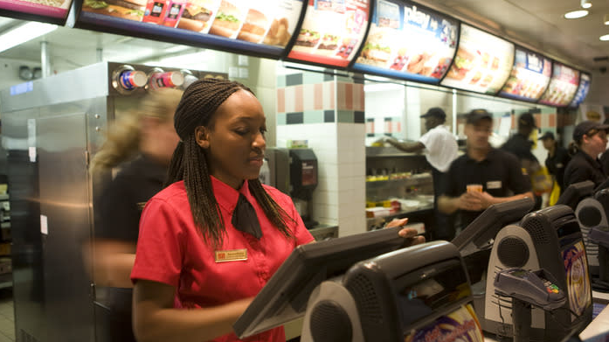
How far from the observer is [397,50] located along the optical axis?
445cm

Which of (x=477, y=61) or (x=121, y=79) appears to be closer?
(x=121, y=79)

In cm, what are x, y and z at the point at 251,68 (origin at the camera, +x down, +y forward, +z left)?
(-96, 447, 50)

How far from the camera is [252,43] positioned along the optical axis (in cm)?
331

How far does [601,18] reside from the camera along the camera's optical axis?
238 inches

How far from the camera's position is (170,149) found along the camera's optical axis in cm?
209

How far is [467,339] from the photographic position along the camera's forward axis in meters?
1.02

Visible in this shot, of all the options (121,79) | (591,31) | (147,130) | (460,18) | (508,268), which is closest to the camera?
(508,268)

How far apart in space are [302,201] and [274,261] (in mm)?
2981

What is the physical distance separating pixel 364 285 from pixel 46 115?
127 inches

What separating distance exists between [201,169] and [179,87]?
5.85 feet

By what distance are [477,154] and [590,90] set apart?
891cm

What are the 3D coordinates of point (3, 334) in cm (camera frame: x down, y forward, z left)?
(153, 458, 281)

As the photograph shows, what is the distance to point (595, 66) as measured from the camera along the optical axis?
9.89 meters

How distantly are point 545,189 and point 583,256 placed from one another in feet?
13.0

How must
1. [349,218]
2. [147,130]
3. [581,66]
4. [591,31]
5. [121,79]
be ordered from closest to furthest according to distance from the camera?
[147,130] < [121,79] < [349,218] < [591,31] < [581,66]

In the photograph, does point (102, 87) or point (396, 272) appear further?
point (102, 87)

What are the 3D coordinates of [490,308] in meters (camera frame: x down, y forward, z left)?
(0.49, 1.68, -0.66)

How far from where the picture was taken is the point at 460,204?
3.41 m

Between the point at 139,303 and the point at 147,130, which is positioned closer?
the point at 139,303

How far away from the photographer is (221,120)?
128cm

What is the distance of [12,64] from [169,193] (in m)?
9.41

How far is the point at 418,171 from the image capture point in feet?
20.7
